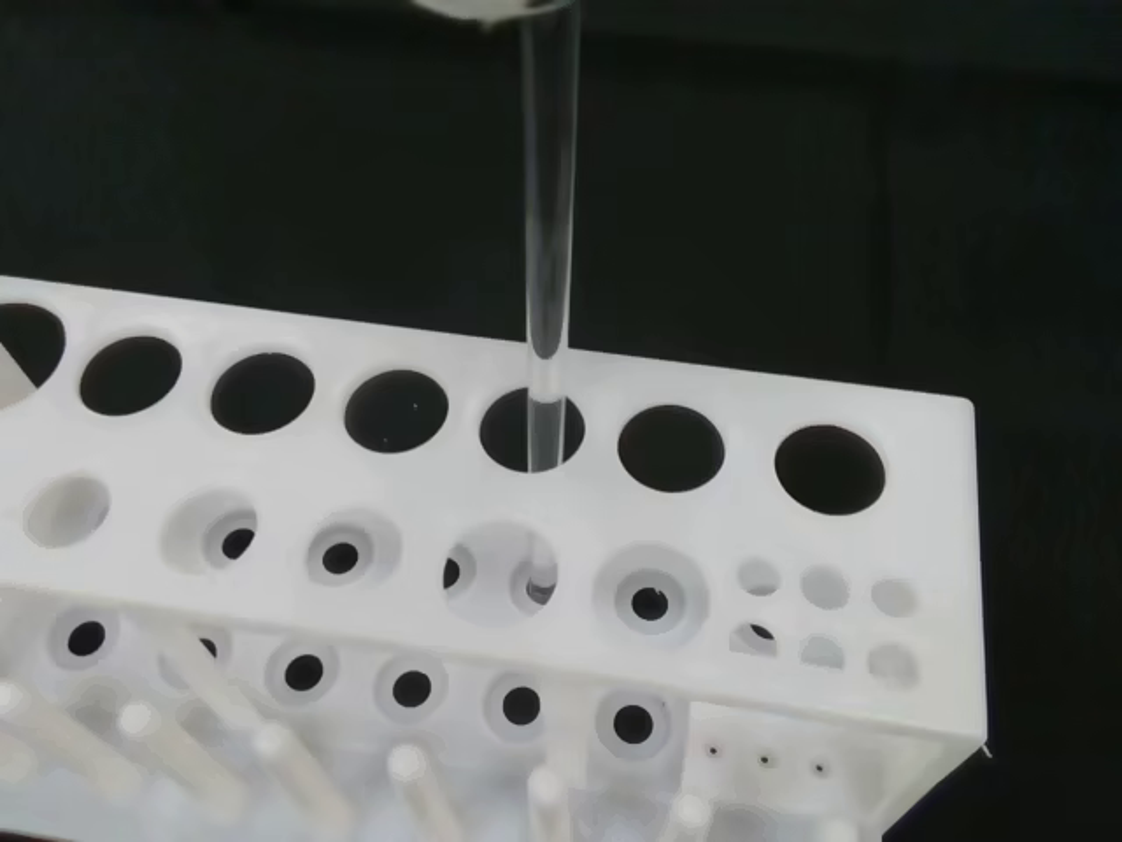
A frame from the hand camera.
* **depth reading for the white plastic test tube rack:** 20.1cm
